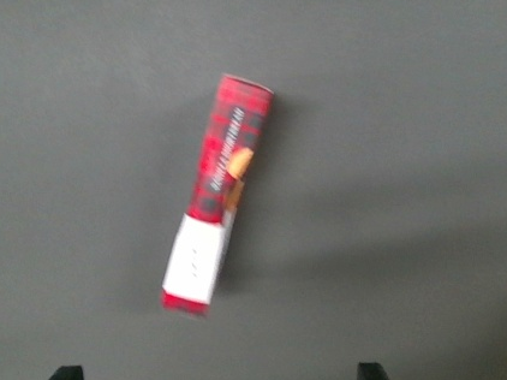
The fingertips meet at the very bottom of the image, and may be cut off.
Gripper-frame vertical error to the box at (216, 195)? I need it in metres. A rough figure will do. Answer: Up by 0.03 m.
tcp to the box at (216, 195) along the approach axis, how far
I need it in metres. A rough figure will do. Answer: 0.23 m.
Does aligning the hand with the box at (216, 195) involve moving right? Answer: nope
